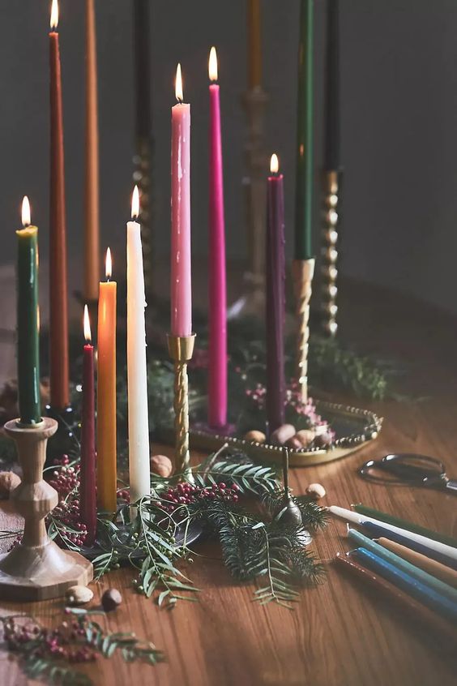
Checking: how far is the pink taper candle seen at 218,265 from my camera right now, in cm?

167.6 centimetres

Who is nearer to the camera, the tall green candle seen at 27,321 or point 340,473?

the tall green candle seen at 27,321

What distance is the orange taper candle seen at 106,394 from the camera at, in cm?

146.9 centimetres

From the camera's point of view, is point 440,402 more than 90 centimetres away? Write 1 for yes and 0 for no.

1

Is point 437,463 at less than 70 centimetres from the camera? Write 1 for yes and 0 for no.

0

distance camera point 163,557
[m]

1.446 metres

